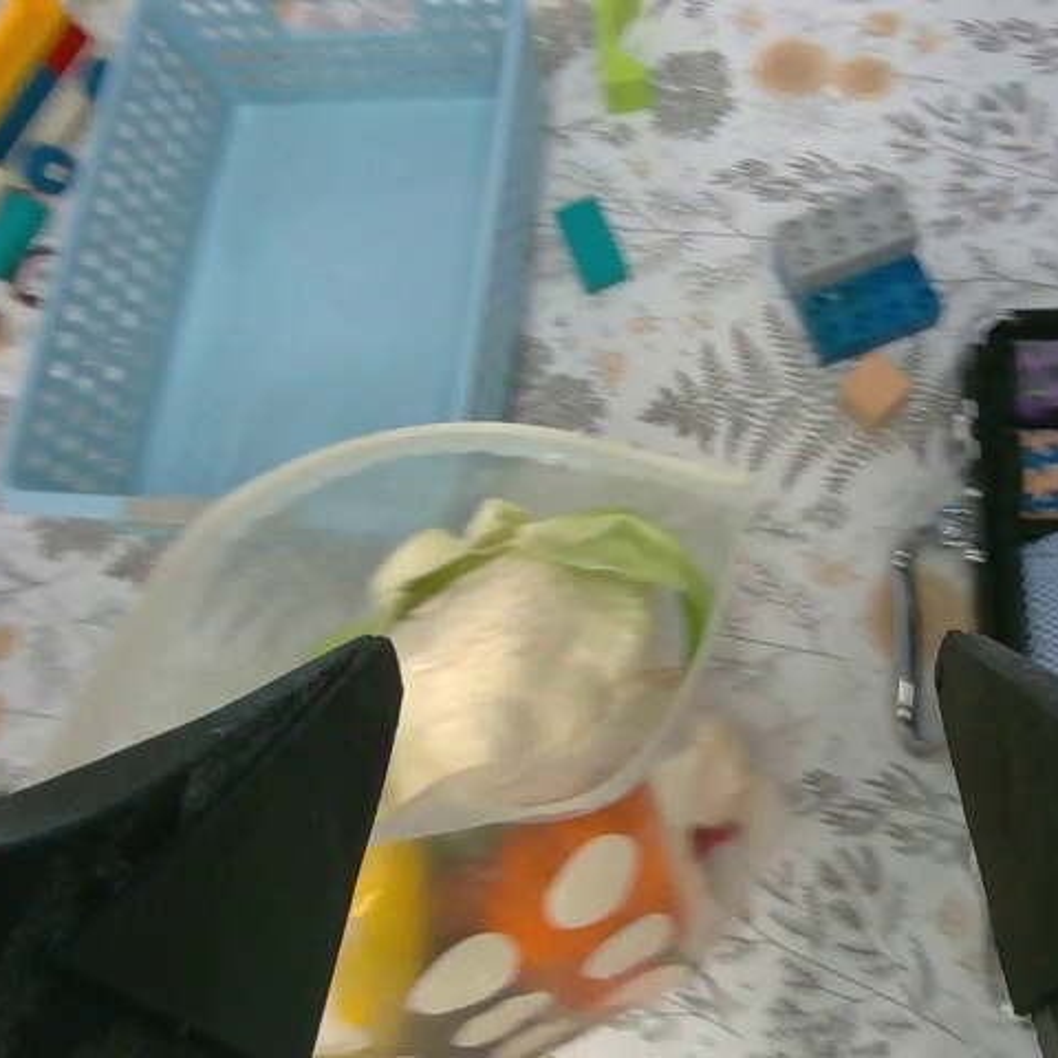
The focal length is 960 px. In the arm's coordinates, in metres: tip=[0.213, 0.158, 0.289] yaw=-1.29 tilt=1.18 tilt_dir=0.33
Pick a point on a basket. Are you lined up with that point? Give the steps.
Basket: at (287, 307)
Where the gripper would land if it went straight down: (752, 773)
Offset right in the image ≈ -0.243 m
Offset up in the image ≈ 0.248 m
Image right, in the arm's axes = (cos(yaw), sin(yaw)) = (cos(-1.29), sin(-1.29)) = (0.277, -0.961)
Image up, in the arm's axes = (-sin(yaw), cos(yaw)) = (0.961, 0.277)
Move = offset right · image right + offset up · image up = -0.243 · (0.277, -0.961) + 0.248 · (0.961, 0.277) = (0.171, 0.302) m
New position = tip + move = (0.213, 0.158) + (0.171, 0.302) = (0.384, 0.460) m
Distance to move = √(0.171² + 0.302²) = 0.347 m
Lined up (within 0.02 m)? 0.347 ≥ 0.02, so no
